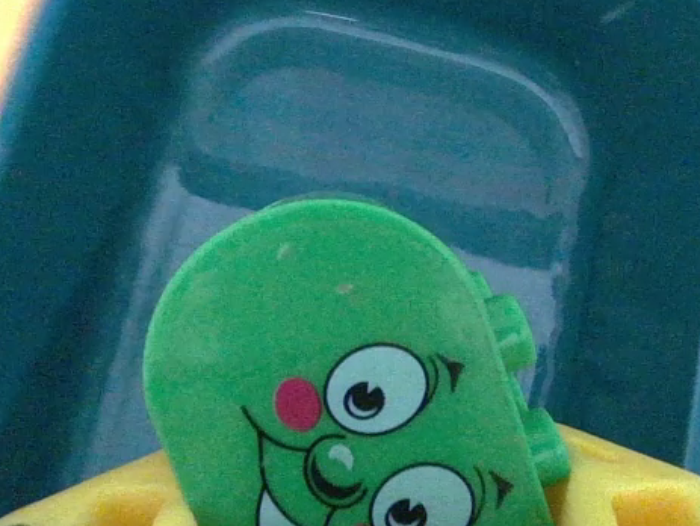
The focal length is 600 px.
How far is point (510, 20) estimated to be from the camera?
182 millimetres

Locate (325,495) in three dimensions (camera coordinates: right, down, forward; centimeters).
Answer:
(-0.3, 2.5, 6.5)

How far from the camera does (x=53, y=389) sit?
169 millimetres

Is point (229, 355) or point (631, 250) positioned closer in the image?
point (229, 355)

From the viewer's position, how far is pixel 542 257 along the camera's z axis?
0.629ft

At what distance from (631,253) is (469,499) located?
0.121 metres

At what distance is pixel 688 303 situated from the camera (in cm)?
13.3

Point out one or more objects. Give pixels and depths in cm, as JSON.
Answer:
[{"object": "green rounded brick", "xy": [357, 402], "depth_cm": 6.4}]

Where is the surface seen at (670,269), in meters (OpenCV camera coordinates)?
(0.079, 0.002, 0.143)

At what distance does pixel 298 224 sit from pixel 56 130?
10.5 cm

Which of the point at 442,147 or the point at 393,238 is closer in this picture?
the point at 393,238

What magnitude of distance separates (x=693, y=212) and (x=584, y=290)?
1.99 inches

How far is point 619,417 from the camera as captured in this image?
15.1cm

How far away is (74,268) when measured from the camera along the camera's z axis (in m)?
0.165

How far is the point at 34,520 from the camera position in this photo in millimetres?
68

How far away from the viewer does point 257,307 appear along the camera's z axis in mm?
64

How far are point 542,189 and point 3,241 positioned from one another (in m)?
0.154

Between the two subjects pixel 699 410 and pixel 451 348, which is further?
pixel 699 410
